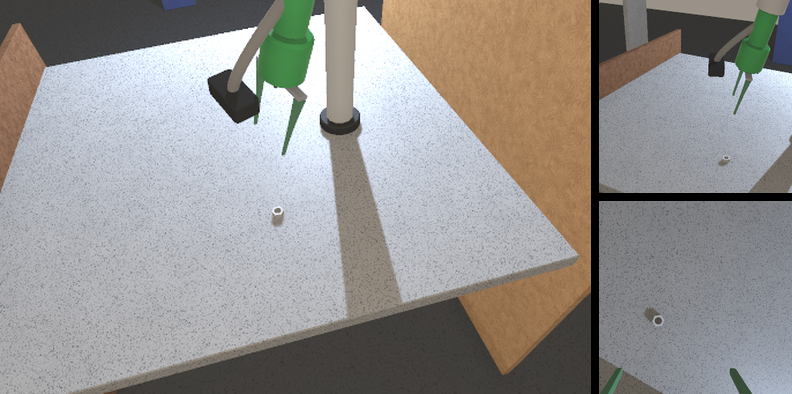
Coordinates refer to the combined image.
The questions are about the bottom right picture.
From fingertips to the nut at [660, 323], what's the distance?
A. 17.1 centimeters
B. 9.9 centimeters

A. 17.1 centimeters

